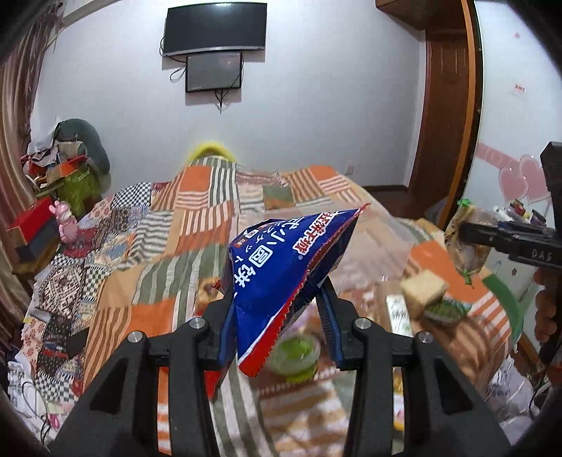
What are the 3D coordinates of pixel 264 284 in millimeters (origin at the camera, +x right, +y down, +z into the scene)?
(-8, 25, 92)

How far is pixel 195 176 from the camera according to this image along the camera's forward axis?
77.1 cm

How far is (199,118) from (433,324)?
1666 millimetres

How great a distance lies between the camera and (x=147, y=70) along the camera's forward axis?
1008mm

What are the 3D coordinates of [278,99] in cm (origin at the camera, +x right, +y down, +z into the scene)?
(-2.9, -97.0, 143.7)

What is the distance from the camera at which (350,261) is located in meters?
0.36

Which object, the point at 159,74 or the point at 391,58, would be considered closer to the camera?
the point at 159,74

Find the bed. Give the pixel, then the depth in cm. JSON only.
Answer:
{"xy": [148, 281], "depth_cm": 34.3}

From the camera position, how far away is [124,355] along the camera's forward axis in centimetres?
5.0

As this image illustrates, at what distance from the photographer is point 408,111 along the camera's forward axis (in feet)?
5.77

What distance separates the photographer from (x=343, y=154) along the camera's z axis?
1.85 m

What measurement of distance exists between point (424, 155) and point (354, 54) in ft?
4.07

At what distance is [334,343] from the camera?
0.07 meters

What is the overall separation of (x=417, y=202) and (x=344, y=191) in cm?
178.8

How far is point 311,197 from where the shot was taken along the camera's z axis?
0.75 m

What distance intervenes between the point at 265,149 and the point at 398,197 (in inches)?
59.29

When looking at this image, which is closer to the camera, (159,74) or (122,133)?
(159,74)

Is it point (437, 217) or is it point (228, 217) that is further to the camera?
point (437, 217)

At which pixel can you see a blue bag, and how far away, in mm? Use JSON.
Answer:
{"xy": [281, 267], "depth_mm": 94}
